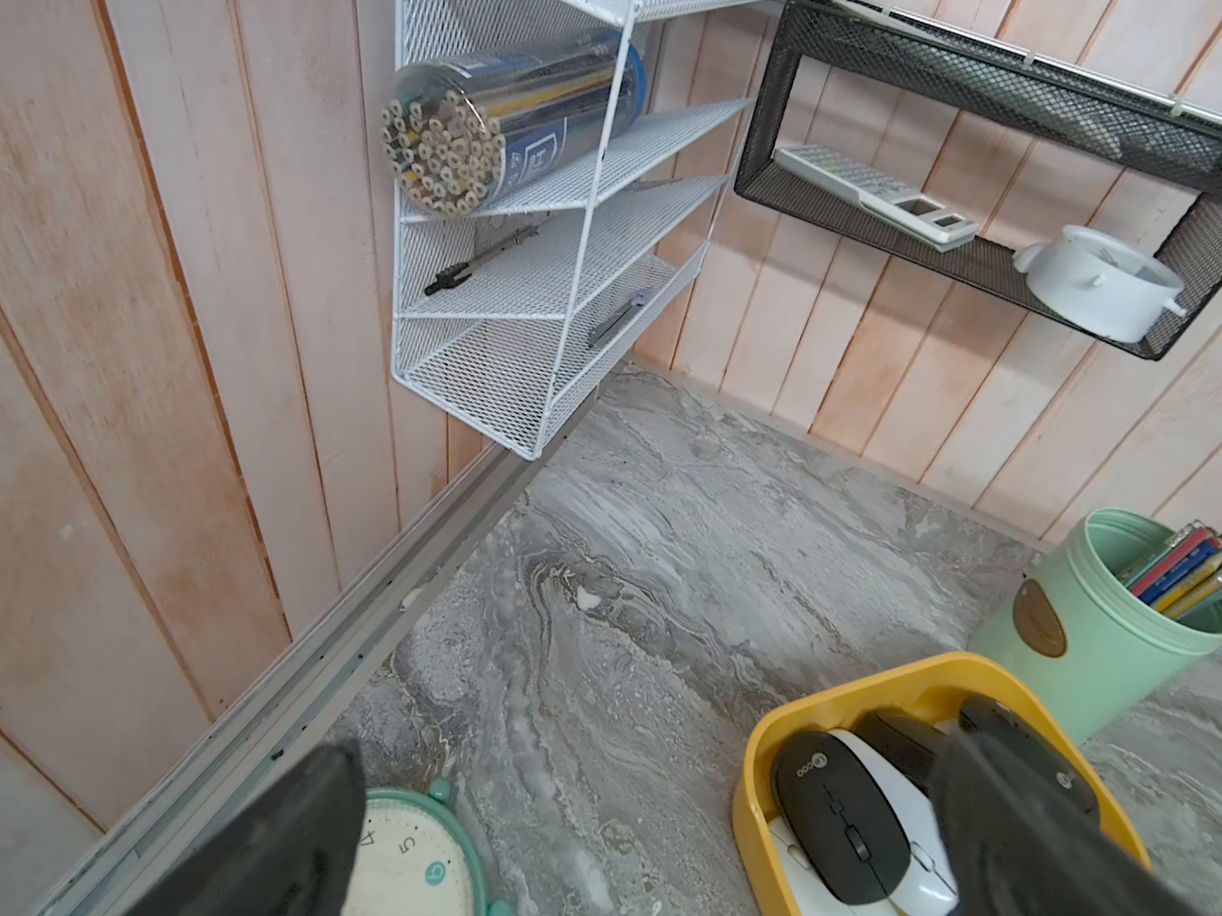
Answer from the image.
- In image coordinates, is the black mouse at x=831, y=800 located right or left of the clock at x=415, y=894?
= right
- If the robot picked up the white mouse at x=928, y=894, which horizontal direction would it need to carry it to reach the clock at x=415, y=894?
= left
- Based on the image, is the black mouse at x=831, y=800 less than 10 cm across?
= yes
